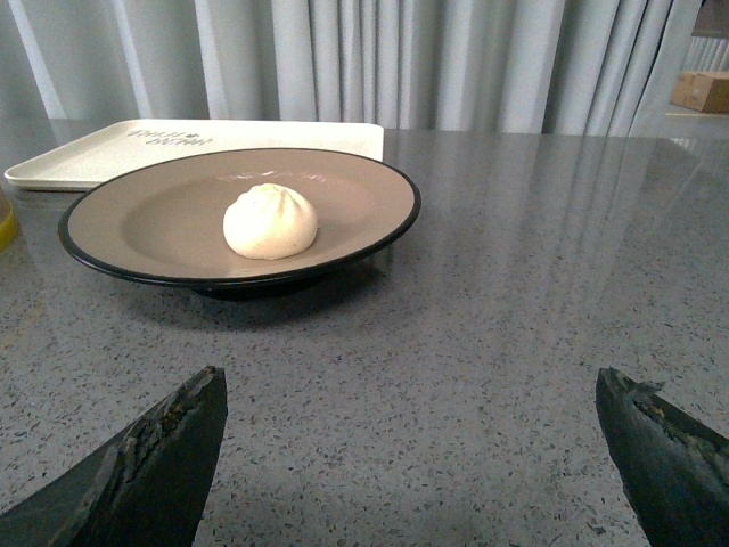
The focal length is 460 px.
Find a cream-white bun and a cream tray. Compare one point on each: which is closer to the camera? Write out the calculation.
Cream-white bun: at (270, 222), depth ≈ 27.1 cm
Cream tray: at (104, 149), depth ≈ 56.7 cm
Compare the depths: 27.1 < 56.7
Answer: cream-white bun
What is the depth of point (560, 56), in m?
0.636
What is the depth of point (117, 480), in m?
0.065
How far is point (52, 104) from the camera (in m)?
0.708
